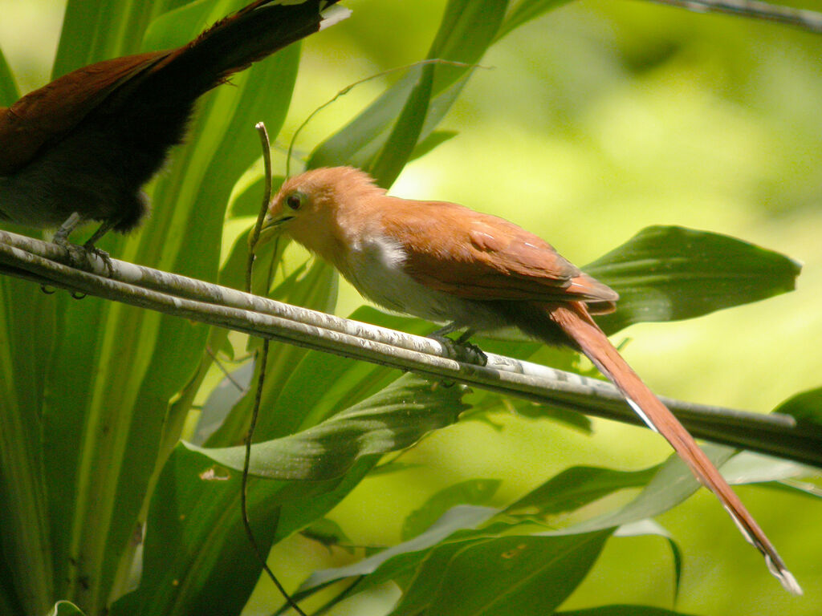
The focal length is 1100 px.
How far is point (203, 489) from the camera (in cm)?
70.1
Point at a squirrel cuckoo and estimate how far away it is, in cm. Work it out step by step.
Pixel: (478, 289)
Edge pixels: (301, 175), (798, 585)
Span in the image = sqrt((798 - 301)^2 + (585 - 175)^2) = 644 px
Real span: about 41.1 cm
Depth = focal length * real span / span in the image = 1100 * 41.1 / 644 = 70.2 cm
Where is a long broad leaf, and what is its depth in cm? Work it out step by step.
Pixel: (351, 432)
Edge pixels: (193, 449), (465, 390)
Span in the image = sqrt((465 - 193)^2 + (449 - 390)^2) = 278 px
Real span: about 16.6 cm
Depth = focal length * real span / span in the image = 1100 * 16.6 / 278 = 65.7 cm
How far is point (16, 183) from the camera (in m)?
0.61
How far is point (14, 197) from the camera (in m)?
0.62
